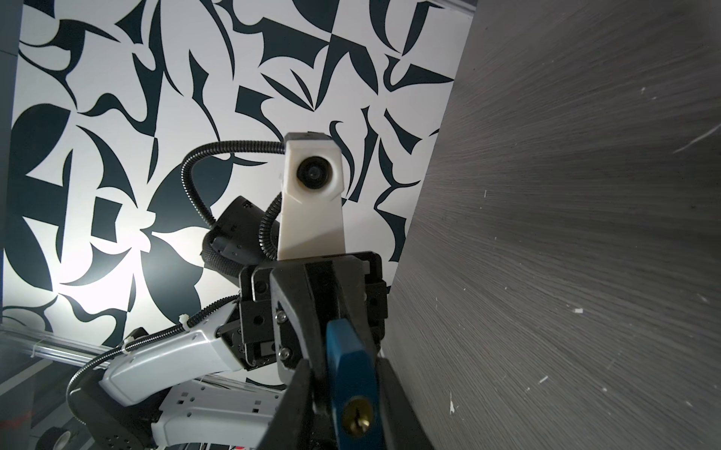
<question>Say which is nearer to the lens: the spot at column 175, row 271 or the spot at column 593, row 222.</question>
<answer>spot at column 593, row 222</answer>
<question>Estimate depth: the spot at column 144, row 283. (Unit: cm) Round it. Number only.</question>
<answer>64</answer>
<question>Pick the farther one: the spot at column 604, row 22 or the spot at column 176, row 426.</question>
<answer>spot at column 176, row 426</answer>
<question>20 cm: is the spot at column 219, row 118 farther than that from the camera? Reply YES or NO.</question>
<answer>YES.</answer>
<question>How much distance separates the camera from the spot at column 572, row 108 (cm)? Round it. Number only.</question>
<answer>23</answer>
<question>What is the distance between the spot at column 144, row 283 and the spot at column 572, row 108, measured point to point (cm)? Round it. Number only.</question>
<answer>86</answer>
